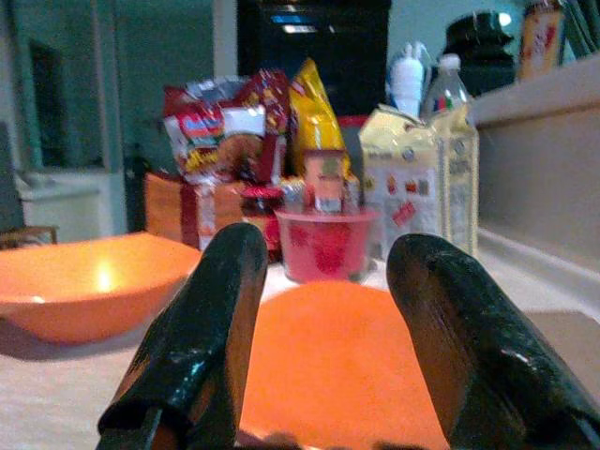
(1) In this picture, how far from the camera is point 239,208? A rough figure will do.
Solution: 57 cm
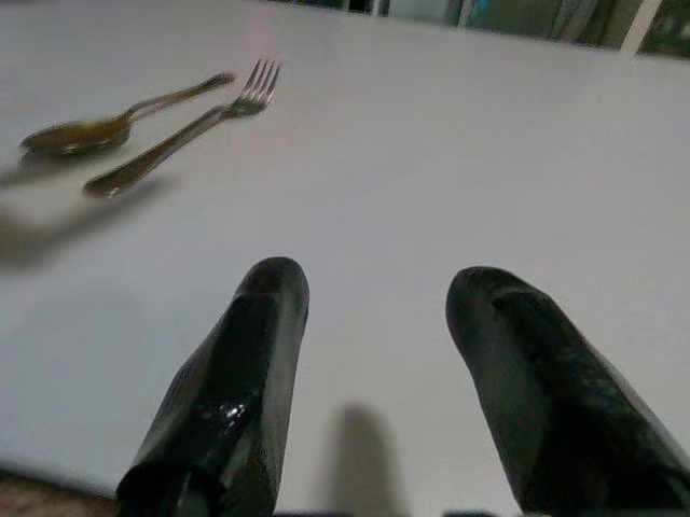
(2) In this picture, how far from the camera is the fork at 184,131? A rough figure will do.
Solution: 24 cm
